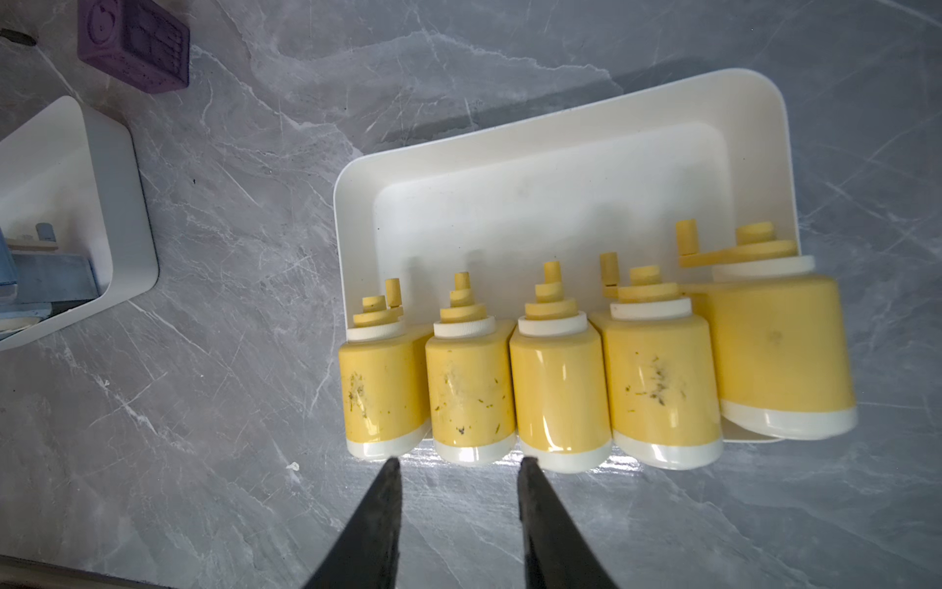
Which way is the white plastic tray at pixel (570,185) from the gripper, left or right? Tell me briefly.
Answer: Right, no doubt.
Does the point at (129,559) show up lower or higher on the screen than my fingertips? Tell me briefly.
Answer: In the frame, the point at (129,559) appears lower than the fingertips.
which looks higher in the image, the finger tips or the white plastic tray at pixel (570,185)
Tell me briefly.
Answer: In the image, the white plastic tray at pixel (570,185) appears higher than the finger tips.
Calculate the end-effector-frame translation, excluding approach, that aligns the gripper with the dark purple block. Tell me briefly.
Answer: About 28.9 cm left and 14.0 cm up.
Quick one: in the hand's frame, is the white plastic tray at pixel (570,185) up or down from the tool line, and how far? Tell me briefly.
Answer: 4.4 cm up relative to the gripper axis.
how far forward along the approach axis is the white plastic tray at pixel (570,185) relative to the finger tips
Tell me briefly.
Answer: Estimated 17.8 cm.
